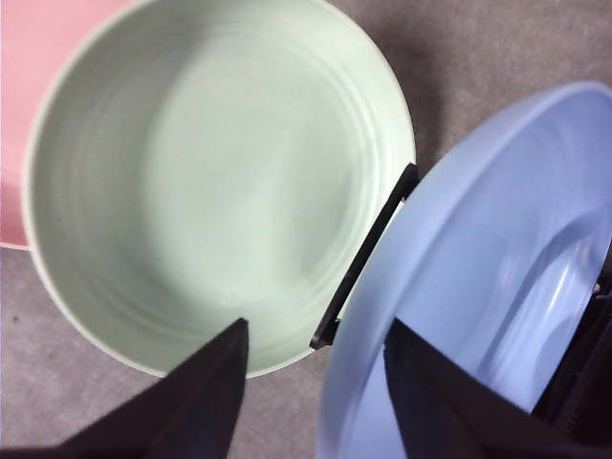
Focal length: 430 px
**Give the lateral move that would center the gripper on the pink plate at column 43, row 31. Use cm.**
left by 17.0

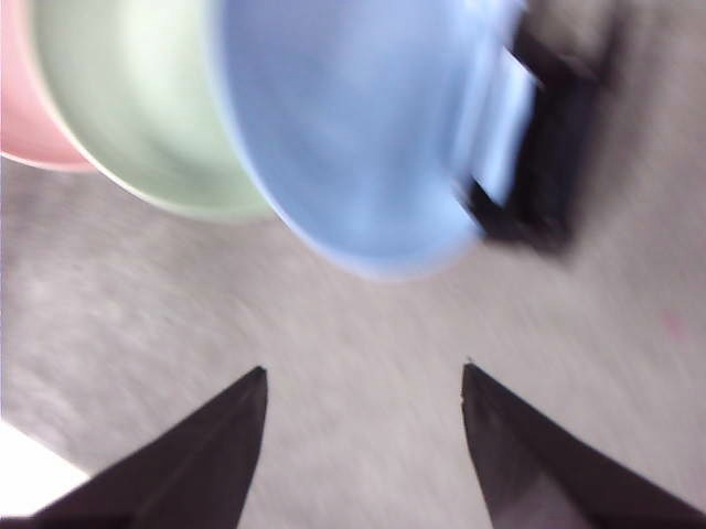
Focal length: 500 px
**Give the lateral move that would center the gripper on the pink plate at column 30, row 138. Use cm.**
left by 24.4

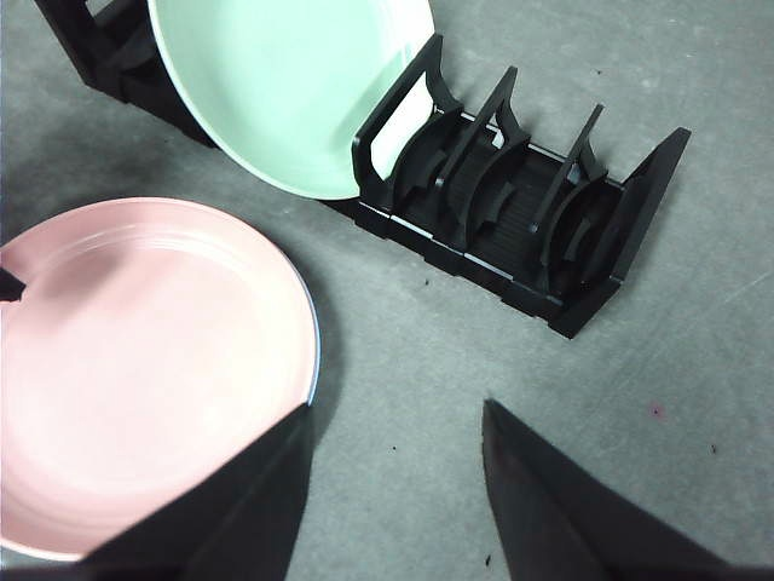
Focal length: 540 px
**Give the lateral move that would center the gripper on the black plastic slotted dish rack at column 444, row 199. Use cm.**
right by 2.8

